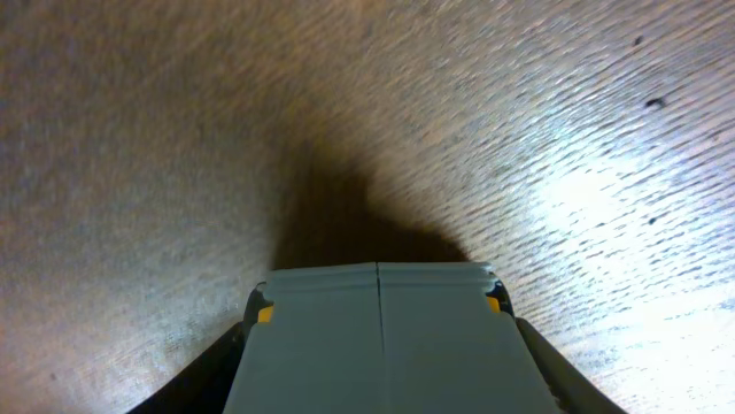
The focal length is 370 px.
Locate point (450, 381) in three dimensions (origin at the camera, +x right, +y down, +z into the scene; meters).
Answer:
(0.016, 0.033, 0.069)

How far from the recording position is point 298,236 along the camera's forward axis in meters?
0.098

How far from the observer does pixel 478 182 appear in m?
0.094

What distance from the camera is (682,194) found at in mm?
98

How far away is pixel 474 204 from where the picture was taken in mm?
96

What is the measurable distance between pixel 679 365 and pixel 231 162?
161 mm

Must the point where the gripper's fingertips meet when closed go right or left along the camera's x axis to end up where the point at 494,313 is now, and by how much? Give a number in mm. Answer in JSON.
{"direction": "right", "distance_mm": 29}

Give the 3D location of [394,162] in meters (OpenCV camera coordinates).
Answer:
(0.007, -0.010, 0.090)

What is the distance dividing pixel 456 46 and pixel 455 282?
5.3 cm

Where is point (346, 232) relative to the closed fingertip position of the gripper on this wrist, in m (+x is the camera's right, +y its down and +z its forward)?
(-0.005, -0.028, 0.004)

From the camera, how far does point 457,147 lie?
0.293 ft

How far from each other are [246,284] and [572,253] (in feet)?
0.304

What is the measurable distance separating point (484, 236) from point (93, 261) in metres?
0.106

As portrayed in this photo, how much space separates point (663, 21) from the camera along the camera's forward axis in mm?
79

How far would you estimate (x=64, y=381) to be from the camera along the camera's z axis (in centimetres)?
11.9

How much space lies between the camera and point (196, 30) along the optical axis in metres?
0.075

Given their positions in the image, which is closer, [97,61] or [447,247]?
[97,61]

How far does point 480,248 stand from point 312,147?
5.3 cm

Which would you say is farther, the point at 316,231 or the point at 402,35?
the point at 316,231

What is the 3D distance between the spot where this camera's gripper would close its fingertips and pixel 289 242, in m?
0.032

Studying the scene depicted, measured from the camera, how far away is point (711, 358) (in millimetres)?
127

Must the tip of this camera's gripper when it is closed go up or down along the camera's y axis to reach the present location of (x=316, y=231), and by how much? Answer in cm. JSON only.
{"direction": "up", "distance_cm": 2.8}

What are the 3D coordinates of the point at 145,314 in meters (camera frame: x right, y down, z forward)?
(-0.064, 0.032, 0.108)

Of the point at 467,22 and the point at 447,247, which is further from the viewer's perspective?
the point at 447,247

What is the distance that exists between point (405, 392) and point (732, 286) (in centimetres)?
11.4
